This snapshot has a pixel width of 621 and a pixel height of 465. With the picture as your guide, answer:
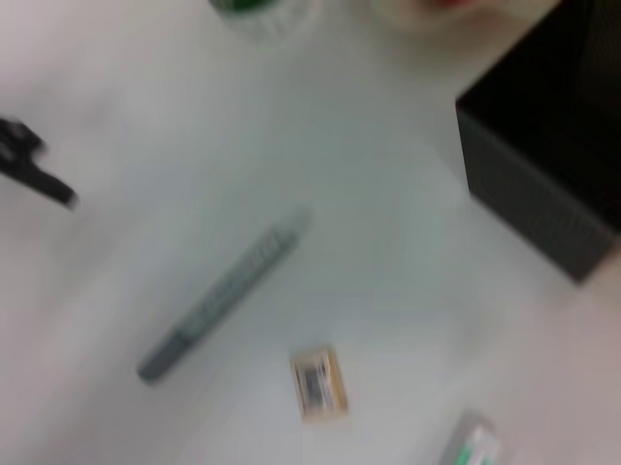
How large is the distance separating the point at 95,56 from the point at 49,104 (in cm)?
4.6

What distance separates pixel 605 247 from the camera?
0.20m

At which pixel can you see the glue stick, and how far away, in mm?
[473, 446], 273 mm

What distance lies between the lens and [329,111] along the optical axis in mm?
343

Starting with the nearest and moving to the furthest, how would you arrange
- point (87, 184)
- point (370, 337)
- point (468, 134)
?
point (468, 134), point (370, 337), point (87, 184)

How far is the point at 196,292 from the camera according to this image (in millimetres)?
337

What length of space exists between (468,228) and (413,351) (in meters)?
0.07

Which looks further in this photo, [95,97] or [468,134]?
[95,97]

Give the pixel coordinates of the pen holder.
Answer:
(553,165)

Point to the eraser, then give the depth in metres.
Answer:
(319,385), 0.294 metres

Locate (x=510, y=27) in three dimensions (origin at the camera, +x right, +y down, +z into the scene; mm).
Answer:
(106, -113, 324)

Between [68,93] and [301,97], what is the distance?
0.17 metres

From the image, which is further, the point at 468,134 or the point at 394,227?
the point at 394,227

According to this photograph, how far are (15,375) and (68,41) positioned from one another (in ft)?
0.76

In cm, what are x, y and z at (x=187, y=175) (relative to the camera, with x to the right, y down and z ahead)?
(-7.9, -3.6, 36.0)

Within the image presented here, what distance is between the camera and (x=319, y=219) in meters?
0.33

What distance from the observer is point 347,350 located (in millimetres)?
303

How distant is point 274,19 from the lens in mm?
361

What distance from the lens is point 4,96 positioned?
423mm

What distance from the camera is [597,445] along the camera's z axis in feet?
0.85
